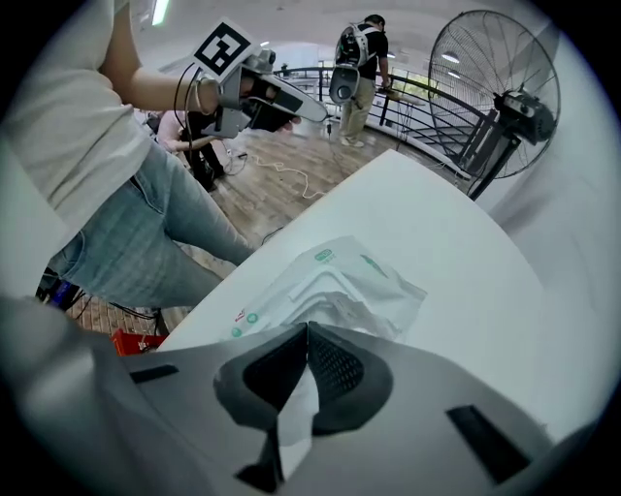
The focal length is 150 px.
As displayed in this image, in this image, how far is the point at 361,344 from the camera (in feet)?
0.24

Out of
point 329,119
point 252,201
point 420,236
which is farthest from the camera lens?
point 329,119

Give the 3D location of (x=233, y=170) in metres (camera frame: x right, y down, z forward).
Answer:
(-0.841, -0.893, 1.413)

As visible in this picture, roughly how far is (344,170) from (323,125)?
125.4 centimetres

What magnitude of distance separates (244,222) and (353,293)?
1158mm

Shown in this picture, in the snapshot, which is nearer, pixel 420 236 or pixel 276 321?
pixel 276 321

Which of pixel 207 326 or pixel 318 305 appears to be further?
pixel 207 326

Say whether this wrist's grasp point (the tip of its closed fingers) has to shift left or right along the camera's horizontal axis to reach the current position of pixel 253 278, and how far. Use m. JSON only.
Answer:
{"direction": "left", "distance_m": 0.055}

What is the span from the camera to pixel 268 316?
9.5 cm

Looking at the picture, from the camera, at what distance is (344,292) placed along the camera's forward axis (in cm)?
10.1

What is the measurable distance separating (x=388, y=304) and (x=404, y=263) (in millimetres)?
85

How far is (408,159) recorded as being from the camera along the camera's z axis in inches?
10.58

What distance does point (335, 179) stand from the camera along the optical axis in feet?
4.19

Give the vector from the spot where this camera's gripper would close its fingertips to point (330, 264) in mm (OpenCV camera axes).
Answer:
(24, -41, 10)

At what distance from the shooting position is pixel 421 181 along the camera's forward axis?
0.762 ft

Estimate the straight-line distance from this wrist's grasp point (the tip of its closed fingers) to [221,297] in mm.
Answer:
101

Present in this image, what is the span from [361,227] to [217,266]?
3.473 ft

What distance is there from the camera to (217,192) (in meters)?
1.27

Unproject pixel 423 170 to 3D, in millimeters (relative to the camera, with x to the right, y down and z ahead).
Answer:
(248, -172, 249)

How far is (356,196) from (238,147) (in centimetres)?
220.5

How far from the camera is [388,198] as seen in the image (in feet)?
0.69

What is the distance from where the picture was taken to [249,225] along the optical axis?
1076 mm

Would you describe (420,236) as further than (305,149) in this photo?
No

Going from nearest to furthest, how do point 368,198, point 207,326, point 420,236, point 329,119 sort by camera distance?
1. point 207,326
2. point 420,236
3. point 368,198
4. point 329,119

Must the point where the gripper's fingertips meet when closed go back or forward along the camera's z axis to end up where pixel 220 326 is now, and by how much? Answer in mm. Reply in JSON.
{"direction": "forward", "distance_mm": 28}

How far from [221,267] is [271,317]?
1039mm

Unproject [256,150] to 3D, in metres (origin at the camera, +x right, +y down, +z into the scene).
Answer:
(-0.651, -1.240, 1.569)
